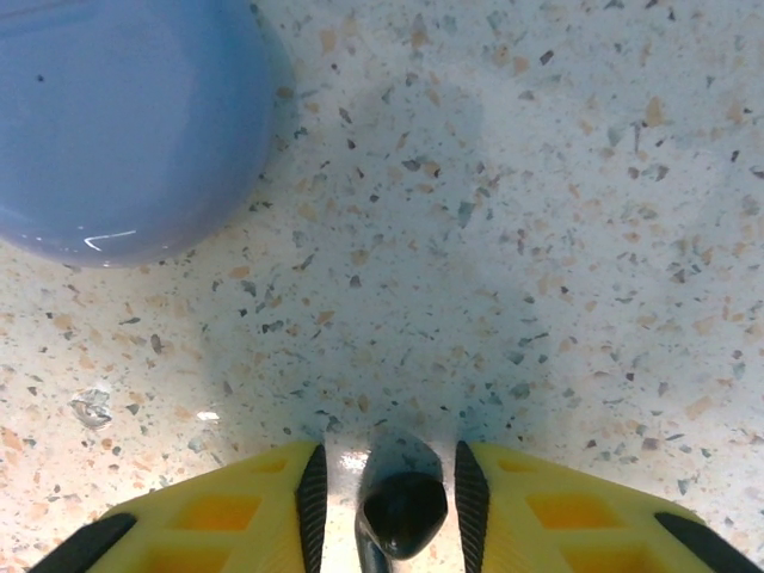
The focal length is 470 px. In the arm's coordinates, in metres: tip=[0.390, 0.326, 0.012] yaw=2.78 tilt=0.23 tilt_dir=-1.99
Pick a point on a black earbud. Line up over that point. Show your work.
Black earbud: at (406, 511)
Spot straight below the gripper: (390, 464)
Gap right in the picture ≈ 0.003 m
Gap up in the picture ≈ -0.004 m
Picture right, in the arm's axes = (cos(yaw), sin(yaw)) = (cos(2.78), sin(2.78)) = (-0.935, 0.354)
Picture up, in the arm's axes = (-sin(yaw), cos(yaw)) = (-0.354, -0.935)
Move = gap right · picture right + gap up · picture up = 0.003 · (-0.935, 0.354) + (-0.004) · (-0.354, -0.935) = (-0.001, 0.005) m
Target = tip + move = (0.390, 0.326) + (-0.001, 0.005) = (0.389, 0.331) m
Distance to move = √((-0.001)² + 0.005²) = 0.005 m
Lined up before the move (within 0.02 m)? 0.005 < 0.02, so yes
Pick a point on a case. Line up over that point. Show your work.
Case: at (108, 119)
Spot straight below the gripper: (390, 464)
Gap right in the picture ≈ -0.034 m
Gap up in the picture ≈ 0.063 m
Picture right, in the arm's axes = (cos(yaw), sin(yaw)) = (cos(2.78), sin(2.78)) = (-0.935, 0.354)
Picture up, in the arm's axes = (-sin(yaw), cos(yaw)) = (-0.354, -0.935)
Move = gap right · picture right + gap up · picture up = -0.034 · (-0.935, 0.354) + 0.063 · (-0.354, -0.935) = (0.009, -0.071) m
Target = tip + move = (0.390, 0.326) + (0.009, -0.071) = (0.399, 0.255) m
Distance to move = √(0.009² + (-0.071)²) = 0.072 m
Lined up before the move (within 0.02 m)? 0.072 ≥ 0.02, so no
